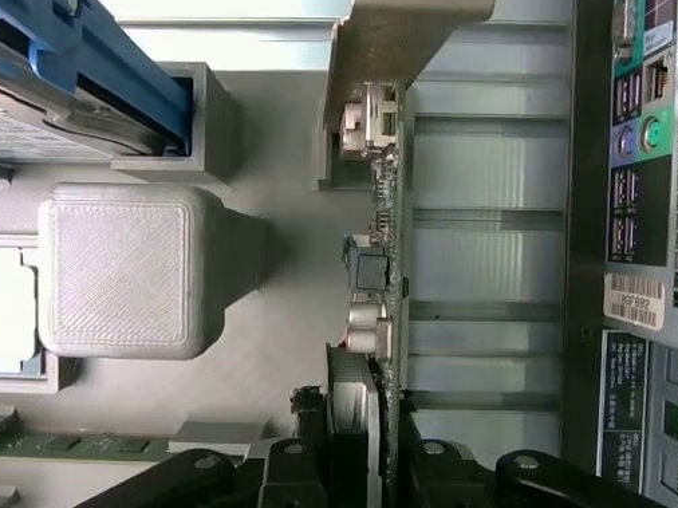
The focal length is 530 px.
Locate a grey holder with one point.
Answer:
[220, 436]

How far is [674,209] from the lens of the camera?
0.568 ft

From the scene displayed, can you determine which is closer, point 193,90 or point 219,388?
point 193,90

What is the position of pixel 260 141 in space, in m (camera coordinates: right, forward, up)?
(-0.033, 0.223, 0.048)

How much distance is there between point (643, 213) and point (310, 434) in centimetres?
14.5

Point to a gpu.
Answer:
(383, 231)

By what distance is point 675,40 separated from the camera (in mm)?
173

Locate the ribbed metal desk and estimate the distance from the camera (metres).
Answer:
[484, 184], 0.228 metres

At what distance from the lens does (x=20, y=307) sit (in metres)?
0.21

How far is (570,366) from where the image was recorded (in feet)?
0.71

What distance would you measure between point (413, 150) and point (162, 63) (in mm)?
106

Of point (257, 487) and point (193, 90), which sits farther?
point (193, 90)

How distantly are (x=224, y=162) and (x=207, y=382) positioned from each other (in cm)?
9.4

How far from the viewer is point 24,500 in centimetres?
22.5

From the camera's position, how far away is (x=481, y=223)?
0.23m

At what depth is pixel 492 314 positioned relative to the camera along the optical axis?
0.23 meters

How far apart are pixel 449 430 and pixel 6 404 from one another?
0.633ft

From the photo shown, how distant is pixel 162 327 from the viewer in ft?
0.27

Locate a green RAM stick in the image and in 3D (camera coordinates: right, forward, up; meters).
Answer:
[70,442], at (-0.109, 0.209, -0.077)

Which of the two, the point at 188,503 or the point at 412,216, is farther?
the point at 412,216

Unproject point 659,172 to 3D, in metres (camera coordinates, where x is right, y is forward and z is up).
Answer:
(0.109, 0.181, 0.028)
